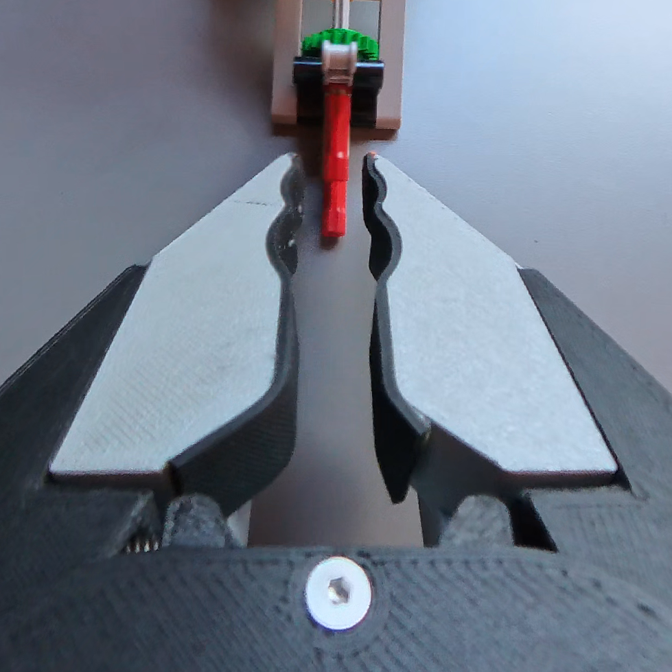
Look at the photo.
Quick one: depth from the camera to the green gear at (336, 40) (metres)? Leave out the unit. 0.133
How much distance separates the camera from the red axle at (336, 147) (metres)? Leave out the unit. 0.148
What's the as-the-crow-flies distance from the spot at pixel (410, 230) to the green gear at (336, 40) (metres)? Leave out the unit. 0.066
